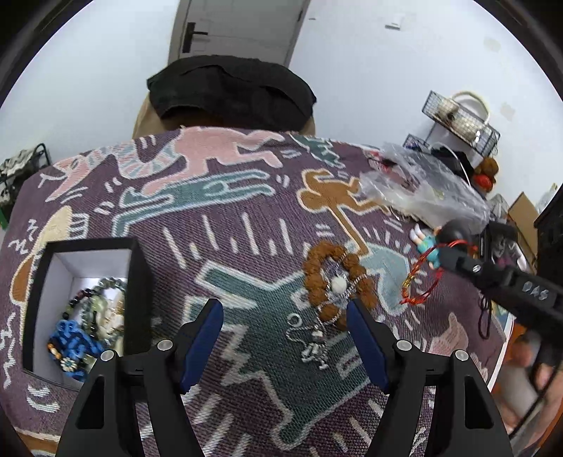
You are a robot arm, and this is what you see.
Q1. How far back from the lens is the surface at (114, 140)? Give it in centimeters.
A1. 108.3 centimeters or so.

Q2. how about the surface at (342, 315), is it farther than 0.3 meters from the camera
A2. No.

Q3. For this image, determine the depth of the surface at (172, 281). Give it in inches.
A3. 7.2 inches, roughly.

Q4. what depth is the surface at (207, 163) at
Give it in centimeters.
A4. It's roughly 31.8 centimeters from the lens.

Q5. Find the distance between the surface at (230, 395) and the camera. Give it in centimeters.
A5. The surface at (230, 395) sits about 13.5 centimeters away.

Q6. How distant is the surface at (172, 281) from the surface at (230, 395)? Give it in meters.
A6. My estimate is 0.114 meters.

